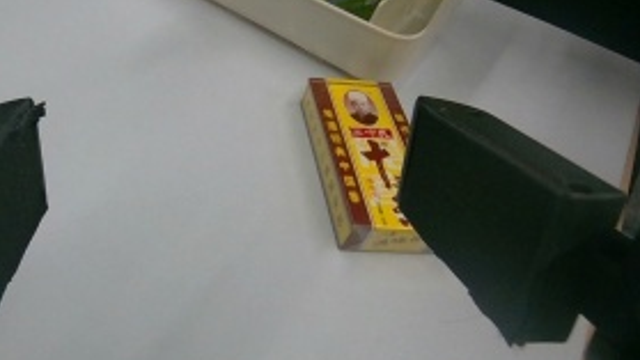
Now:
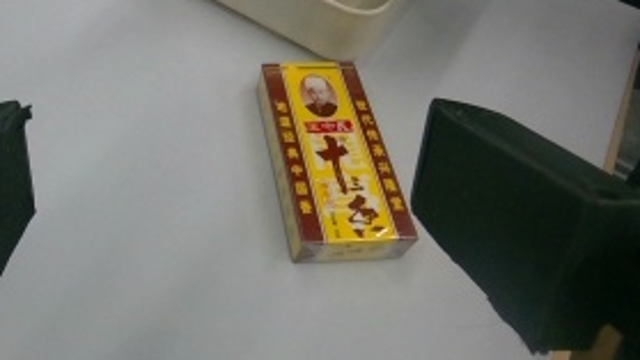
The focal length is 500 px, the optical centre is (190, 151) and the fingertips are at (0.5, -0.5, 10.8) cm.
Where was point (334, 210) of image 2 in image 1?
[380, 201]
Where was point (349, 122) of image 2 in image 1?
[389, 131]
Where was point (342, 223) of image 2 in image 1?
[388, 213]
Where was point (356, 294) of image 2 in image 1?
[398, 281]
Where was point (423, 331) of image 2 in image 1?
[461, 318]
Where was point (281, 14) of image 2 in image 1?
[324, 39]
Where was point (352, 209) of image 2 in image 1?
[395, 202]
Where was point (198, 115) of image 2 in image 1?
[248, 120]
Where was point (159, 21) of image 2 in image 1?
[211, 41]
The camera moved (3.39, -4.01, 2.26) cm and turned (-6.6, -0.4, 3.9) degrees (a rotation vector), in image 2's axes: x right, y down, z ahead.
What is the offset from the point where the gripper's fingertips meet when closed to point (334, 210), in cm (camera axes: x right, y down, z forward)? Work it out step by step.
In image 1: (380, 201)
Lens distortion: small
Without the rotation = (380, 201) rotated by (6.6, 0.4, -3.9) degrees = (384, 130)
Disparity in y = 130 - 210 = -80 px
Pixels from centre = 130 - 151 = -21 px
Depth = (focal length × move down - pixels from centre × move ahead) / disparity = (500 × (-4.01) - (-21) × 2.26) / (-80) = (-2005 - (-47.46)) / (-80) = -1957.54 / (-80) = 24.5 cm
Right of the camera = (x - centre x) × depth / focal length = (334 - 190) × 24.5 / 500 = 7.1 cm
Down from the camera = (y - centre y) × depth / focal length = (210 - 151) × 24.5 / 500 = 2.9 cm
From the fingertips = (right, down, depth) - fingertips = (7.1, 2.9, 24.5) - (0.5, -0.5, 10.8) = (6.6, 3.4, 13.7) cm
Between the fingers? no
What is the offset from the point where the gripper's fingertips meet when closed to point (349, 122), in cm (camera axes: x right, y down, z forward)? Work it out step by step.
In image 1: (389, 131)
Lens distortion: small
Without the rotation = (389, 131) rotated by (6.6, 0.4, -3.9) degrees = (392, 59)
Disparity in y = 59 - 122 = -63 px
Pixels from centre = 59 - 151 = -92 px
Depth = (focal length × move down - pixels from centre × move ahead) / disparity = (500 × (-4.01) - (-92) × 2.26) / (-63) = (-2005 - (-207.92)) / (-63) = -1797.08 / (-63) = 28.5 cm
Right of the camera = (x - centre x) × depth / focal length = (349 - 190) × 28.5 / 500 = 9.1 cm
Down from the camera = (y - centre y) × depth / focal length = (122 - 151) × 28.5 / 500 = -1.7 cm
From the fingertips = (right, down, depth) - fingertips = (9.1, -1.7, 28.5) - (0.5, -0.5, 10.8) = (8.6, -1.2, 17.7) cm
Between the fingers? no
